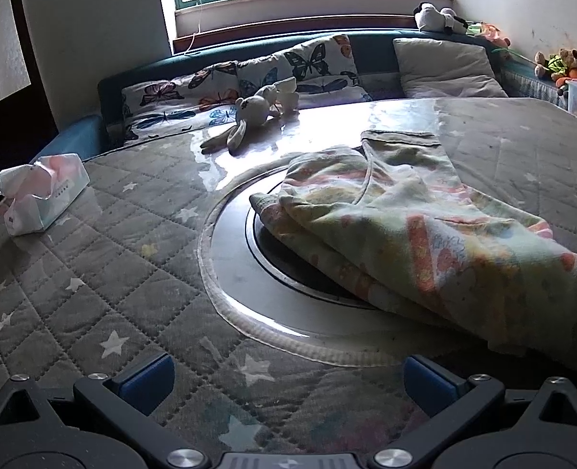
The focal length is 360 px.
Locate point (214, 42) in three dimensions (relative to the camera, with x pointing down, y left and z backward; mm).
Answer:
(-1106, 420, -1801)

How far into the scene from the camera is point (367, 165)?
14.36 inches

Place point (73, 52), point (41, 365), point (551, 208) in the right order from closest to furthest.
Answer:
1. point (41, 365)
2. point (551, 208)
3. point (73, 52)

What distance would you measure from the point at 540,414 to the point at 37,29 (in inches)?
90.19

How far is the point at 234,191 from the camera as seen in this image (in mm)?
382

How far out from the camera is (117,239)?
13.06 inches

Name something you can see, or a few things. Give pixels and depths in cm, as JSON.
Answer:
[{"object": "tissue pack", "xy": [47, 194], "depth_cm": 38.0}, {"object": "plush rabbit", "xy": [254, 111], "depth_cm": 51.9}, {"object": "small pastel patterned garment", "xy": [431, 239], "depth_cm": 19.5}, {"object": "grey star-quilted cover", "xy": [63, 278], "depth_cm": 29.3}]

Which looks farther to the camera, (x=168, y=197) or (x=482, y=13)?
(x=482, y=13)

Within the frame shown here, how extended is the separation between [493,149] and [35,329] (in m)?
0.55

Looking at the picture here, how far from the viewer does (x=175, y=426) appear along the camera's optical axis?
0.17 m

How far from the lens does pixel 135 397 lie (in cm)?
10.1

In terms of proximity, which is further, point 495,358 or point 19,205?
point 19,205

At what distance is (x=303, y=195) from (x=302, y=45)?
60.40 inches

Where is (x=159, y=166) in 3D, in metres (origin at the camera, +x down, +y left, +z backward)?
(-0.098, 0.180, -0.471)

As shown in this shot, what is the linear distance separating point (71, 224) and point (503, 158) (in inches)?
21.37

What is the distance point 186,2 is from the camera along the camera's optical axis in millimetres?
2064

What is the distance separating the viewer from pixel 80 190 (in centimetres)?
44.3

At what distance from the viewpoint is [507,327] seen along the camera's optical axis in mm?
150
